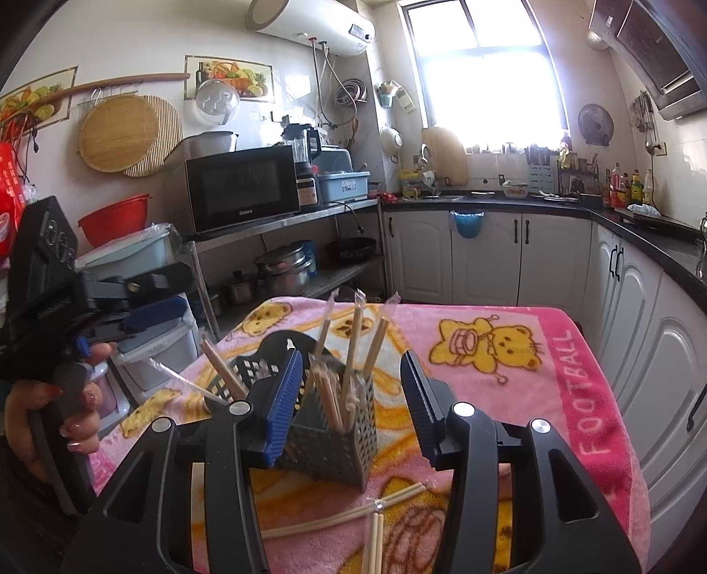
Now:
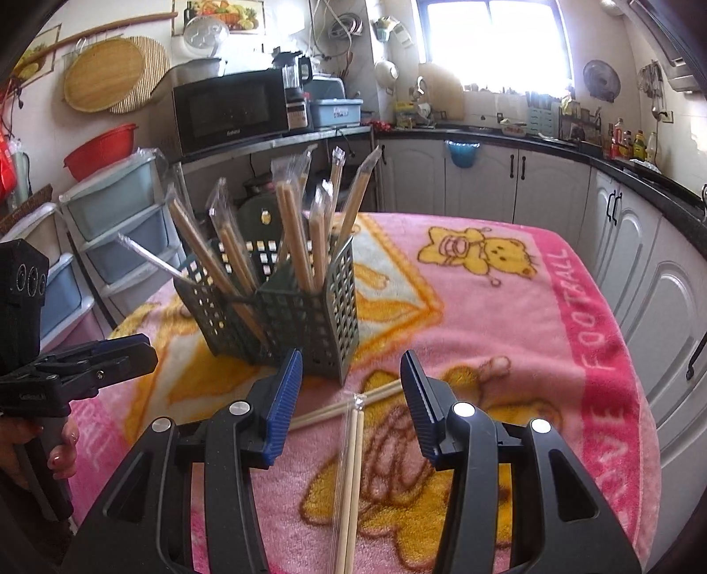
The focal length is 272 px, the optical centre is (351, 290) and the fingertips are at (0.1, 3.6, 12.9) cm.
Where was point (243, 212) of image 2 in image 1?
[269, 341]
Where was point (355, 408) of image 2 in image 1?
[376, 511]
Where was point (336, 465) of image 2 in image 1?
[360, 556]
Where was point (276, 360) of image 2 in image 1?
[301, 465]
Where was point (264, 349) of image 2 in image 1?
[291, 457]
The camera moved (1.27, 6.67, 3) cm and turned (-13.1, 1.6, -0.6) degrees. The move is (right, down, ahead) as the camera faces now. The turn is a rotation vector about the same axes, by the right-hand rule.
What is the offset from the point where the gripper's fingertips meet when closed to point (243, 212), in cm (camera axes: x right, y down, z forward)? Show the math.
Match in image 1: (269, 341)
Lens distortion: too large to triangulate
Estimated depth ≈ 25.5 cm
Right of the camera ≈ -11.0 cm
Down from the camera ≈ -8.0 cm
Offset = (right, down, depth) − fingertips = (-11.0, -8.0, 25.5) − (0.1, 3.6, 12.9) = (-11.1, -11.6, 12.6) cm
Between the fingers? no
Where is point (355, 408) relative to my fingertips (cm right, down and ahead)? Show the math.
Match in image 1: (376, 511)
Lens distortion: too large to triangulate
Estimated depth ≈ 21.9 cm
Right of the camera ≈ 0.4 cm
Down from the camera ≈ 10.2 cm
Offset = (right, down, depth) − fingertips = (0.4, 10.2, 21.9) − (0.1, 3.6, 12.9) = (0.3, 6.6, 9.0) cm
Between the fingers? no
